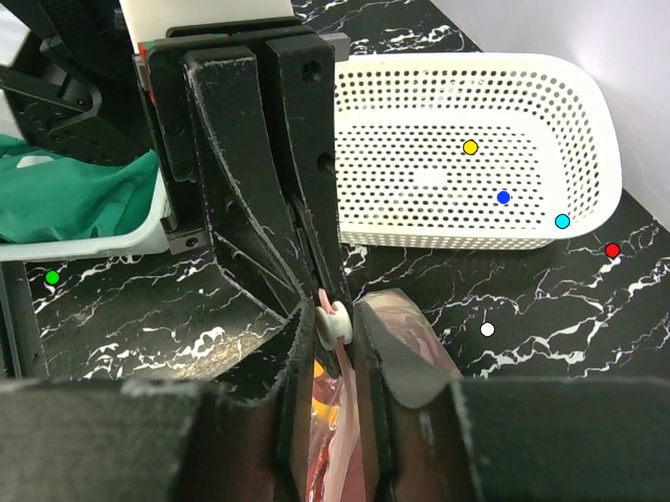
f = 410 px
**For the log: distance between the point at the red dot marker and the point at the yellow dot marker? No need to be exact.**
0.20 meters

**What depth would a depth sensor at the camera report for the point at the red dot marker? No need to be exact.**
0.46 meters

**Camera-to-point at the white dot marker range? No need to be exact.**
0.44 meters

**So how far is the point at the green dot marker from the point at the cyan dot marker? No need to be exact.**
0.63 meters

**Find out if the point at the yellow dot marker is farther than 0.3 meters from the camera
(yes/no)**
Yes

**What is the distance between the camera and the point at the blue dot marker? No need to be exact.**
0.50 meters

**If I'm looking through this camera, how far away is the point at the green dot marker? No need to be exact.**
0.52 meters

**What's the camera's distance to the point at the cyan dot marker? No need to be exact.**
0.47 meters

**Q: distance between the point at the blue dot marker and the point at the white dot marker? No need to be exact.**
0.17 meters

